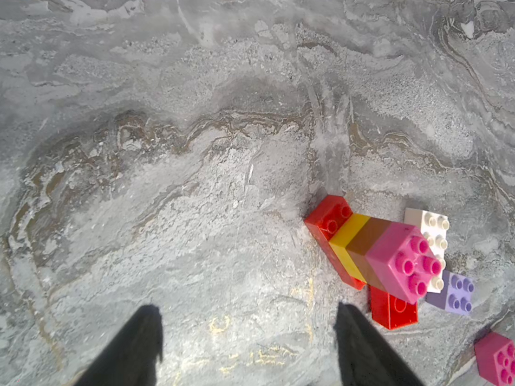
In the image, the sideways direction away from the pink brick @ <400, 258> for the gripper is left.
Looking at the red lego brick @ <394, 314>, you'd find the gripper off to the left in this shot.
